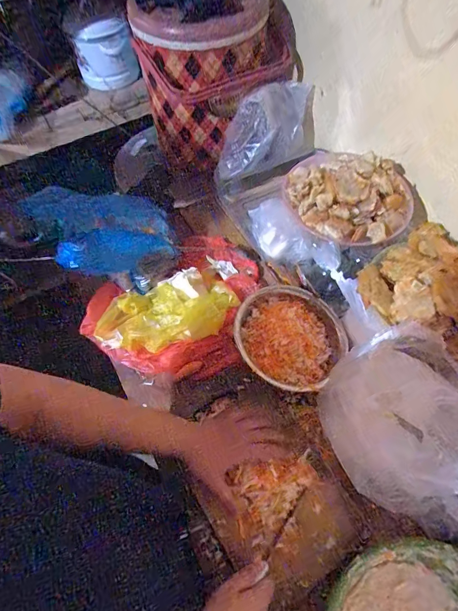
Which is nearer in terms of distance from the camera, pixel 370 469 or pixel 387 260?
pixel 370 469

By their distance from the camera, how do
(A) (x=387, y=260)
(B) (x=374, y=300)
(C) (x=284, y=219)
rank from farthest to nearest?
(C) (x=284, y=219) → (A) (x=387, y=260) → (B) (x=374, y=300)

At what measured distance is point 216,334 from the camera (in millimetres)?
620

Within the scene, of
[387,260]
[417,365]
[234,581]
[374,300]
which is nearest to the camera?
[234,581]

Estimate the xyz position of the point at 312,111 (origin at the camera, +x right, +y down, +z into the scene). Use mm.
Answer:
(197, -456, 840)

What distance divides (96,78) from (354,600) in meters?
1.470

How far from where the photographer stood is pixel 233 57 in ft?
2.337

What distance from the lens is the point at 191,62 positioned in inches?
29.10

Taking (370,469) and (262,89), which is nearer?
(370,469)

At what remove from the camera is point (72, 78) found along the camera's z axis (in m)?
1.195

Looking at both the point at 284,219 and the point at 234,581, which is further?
the point at 284,219

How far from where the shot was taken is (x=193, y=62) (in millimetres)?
731

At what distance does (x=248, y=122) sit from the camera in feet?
2.496

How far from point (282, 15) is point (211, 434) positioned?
2.727 ft

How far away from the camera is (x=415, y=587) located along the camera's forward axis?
17.60 inches

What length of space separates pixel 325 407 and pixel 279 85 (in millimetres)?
674

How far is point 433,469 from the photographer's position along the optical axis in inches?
15.36

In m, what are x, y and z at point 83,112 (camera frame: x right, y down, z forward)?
(-0.446, -0.591, 1.096)

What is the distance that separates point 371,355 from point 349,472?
0.511ft

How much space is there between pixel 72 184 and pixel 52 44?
0.394m

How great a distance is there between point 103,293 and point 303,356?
364mm

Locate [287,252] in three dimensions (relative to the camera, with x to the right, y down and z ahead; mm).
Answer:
(108, -98, 662)

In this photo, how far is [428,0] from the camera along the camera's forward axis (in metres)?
0.570
